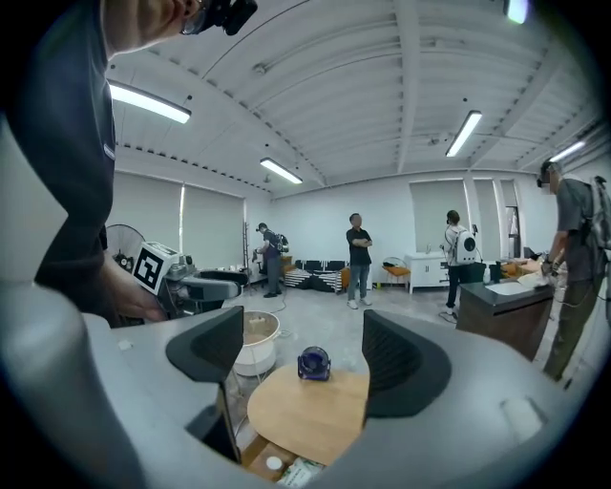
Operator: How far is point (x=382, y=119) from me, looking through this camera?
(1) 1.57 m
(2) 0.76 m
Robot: (1) 1.57 m
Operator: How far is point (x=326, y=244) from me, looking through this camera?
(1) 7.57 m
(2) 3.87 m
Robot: (2) 3.87 m
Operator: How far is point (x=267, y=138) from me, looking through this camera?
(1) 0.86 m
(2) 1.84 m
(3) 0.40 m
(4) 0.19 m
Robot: (2) 1.84 m
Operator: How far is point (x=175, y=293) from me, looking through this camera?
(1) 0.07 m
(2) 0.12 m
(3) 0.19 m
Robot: (3) 0.19 m
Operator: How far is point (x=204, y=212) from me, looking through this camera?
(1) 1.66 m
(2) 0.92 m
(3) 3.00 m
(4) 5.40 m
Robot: (3) 3.00 m
